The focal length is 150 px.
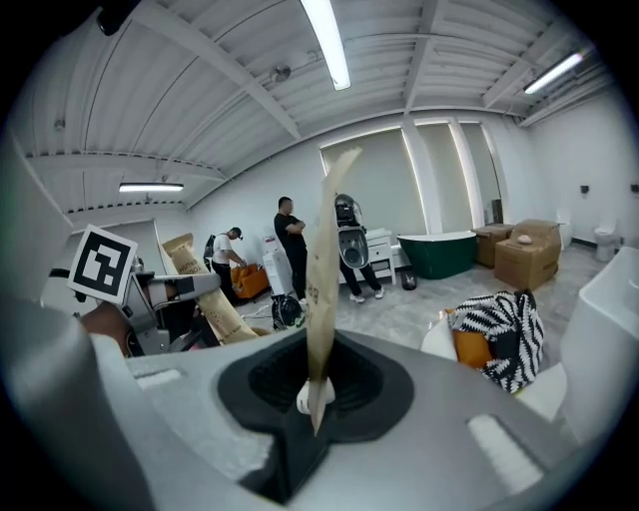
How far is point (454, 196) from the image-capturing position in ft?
6.911

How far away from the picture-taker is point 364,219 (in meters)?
2.657

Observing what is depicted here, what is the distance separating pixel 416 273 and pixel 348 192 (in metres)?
1.847

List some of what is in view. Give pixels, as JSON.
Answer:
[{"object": "white cup", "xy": [304, 397]}]

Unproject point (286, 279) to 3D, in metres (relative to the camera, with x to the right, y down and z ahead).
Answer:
(-0.682, 0.485, 2.918)

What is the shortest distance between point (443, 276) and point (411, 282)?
22.56 inches

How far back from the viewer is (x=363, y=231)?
5.266 ft

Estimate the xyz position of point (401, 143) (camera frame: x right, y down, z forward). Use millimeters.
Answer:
(1491, -2063, 2188)

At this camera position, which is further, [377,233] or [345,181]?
[345,181]

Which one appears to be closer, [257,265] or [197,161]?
[197,161]

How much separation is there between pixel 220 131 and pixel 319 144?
1725 mm

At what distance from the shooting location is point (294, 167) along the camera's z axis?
105.34 inches

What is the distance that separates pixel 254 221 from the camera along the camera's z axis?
3.107 metres

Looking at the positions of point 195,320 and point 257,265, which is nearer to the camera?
point 195,320

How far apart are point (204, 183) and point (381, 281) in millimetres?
4534

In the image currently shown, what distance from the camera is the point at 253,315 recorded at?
7.360ft

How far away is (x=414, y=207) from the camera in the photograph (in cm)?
240.0

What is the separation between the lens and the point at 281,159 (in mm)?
2685
